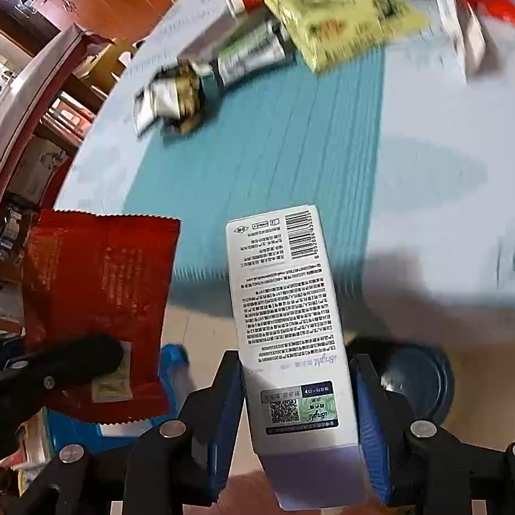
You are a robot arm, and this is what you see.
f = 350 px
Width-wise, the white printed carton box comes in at 1.3 in.
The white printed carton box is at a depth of 4.3 in.
